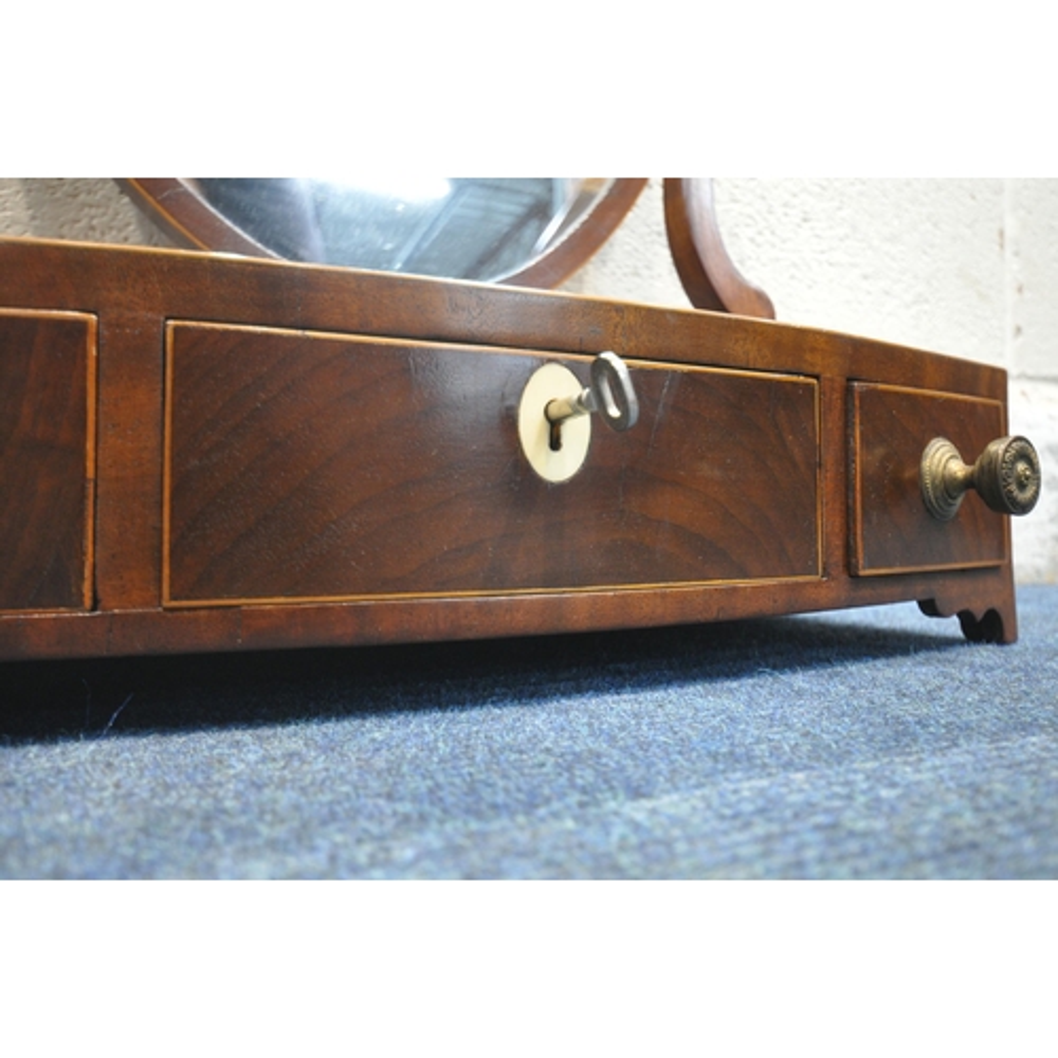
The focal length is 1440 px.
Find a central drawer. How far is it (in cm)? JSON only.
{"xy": [462, 475], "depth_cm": 43.1}
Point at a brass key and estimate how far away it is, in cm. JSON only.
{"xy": [597, 398], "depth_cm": 42.0}
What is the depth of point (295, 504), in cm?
41.1
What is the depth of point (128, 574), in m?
0.394
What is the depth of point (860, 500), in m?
0.503
